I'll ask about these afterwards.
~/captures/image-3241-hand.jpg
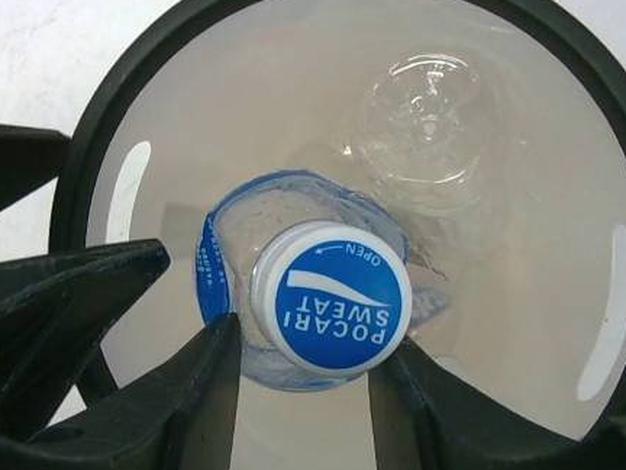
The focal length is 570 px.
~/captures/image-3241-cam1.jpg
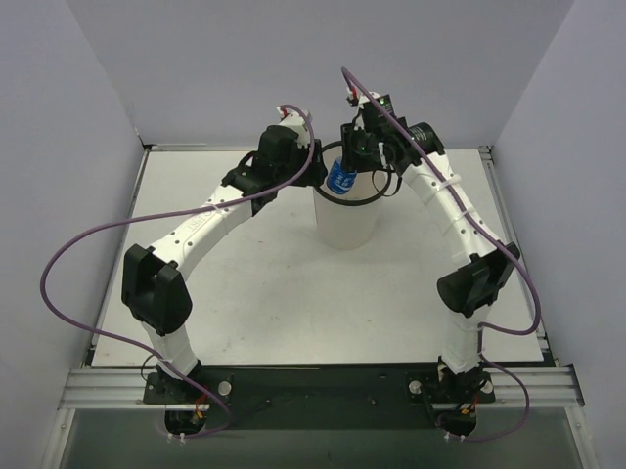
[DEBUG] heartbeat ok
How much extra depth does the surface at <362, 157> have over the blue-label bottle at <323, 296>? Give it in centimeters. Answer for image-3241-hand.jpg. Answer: 10.1 centimetres
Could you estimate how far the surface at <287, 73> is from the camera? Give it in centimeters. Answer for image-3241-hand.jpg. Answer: 19.5 centimetres
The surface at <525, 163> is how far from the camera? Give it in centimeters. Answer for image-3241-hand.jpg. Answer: 18.8 centimetres
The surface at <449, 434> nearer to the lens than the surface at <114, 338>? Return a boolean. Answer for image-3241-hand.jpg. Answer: true
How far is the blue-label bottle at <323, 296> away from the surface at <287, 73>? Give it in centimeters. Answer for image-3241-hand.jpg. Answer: 11.2 centimetres
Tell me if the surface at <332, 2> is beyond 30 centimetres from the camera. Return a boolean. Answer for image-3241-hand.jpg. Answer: false
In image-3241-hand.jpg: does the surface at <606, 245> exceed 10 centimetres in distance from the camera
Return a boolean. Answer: true
